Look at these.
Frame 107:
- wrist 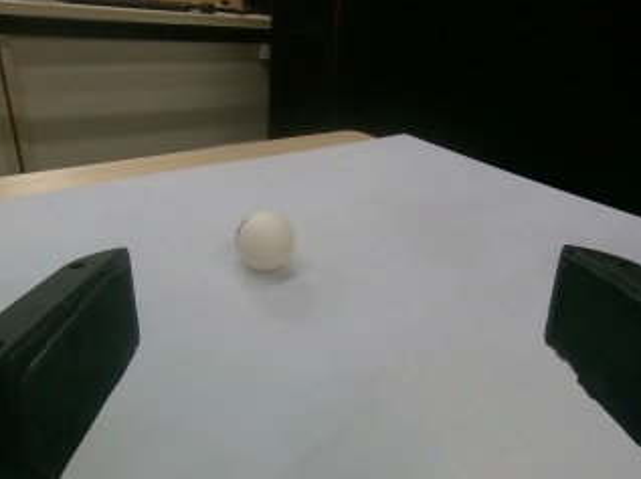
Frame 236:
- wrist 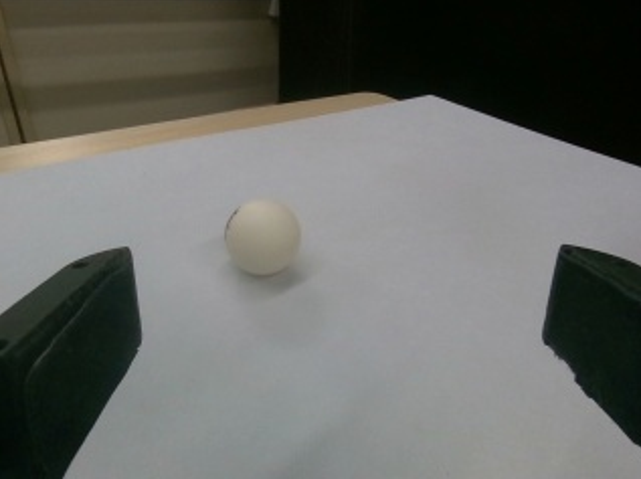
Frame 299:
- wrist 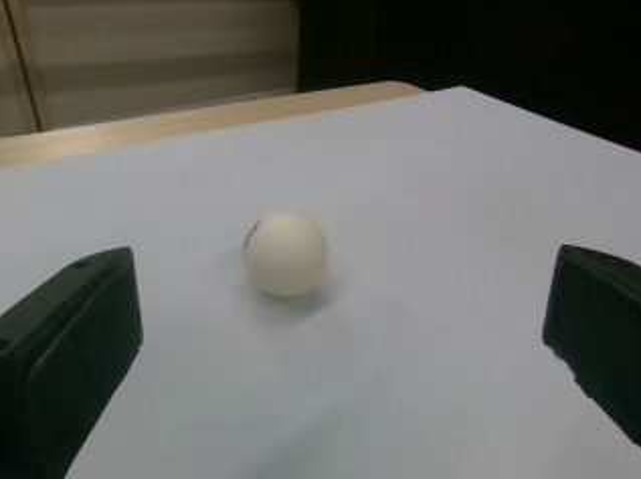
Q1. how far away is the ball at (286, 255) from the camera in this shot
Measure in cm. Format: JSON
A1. {"result_cm": 19.1}

